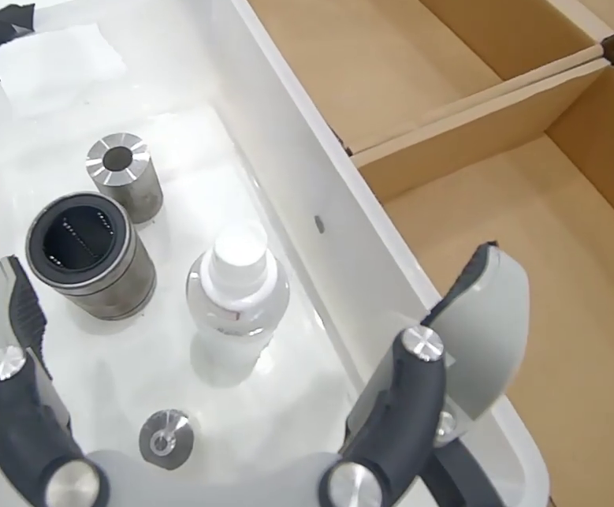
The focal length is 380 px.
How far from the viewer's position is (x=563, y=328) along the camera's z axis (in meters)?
0.260

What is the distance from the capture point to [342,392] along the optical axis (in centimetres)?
22.6

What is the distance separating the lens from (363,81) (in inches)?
12.39

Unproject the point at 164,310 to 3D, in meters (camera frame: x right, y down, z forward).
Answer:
(-0.088, 0.035, 0.223)

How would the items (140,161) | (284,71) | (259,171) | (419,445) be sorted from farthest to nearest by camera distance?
(259,171), (140,161), (284,71), (419,445)

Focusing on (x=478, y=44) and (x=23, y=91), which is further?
(x=478, y=44)

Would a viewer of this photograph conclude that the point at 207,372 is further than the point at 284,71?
Yes

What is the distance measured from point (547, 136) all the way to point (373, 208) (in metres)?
0.238

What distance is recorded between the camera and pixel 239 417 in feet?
0.692

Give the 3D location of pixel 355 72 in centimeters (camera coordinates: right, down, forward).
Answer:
(3.9, -15.1, 31.7)

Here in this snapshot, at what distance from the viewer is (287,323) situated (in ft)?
0.767

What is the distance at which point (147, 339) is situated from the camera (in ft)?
0.706

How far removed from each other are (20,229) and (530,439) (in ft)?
0.947

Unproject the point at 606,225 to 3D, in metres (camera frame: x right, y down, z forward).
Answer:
(0.209, -0.020, 0.296)

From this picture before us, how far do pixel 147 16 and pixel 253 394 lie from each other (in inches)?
9.11

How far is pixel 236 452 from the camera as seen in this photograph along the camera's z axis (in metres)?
0.204

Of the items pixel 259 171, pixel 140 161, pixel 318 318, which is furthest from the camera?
pixel 259 171

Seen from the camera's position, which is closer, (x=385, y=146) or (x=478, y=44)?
(x=385, y=146)

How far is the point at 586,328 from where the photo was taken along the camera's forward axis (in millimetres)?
263

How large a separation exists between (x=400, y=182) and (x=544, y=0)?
181mm

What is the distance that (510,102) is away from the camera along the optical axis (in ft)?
0.775

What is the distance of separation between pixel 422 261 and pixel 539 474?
145 millimetres

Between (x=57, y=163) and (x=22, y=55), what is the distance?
82 millimetres
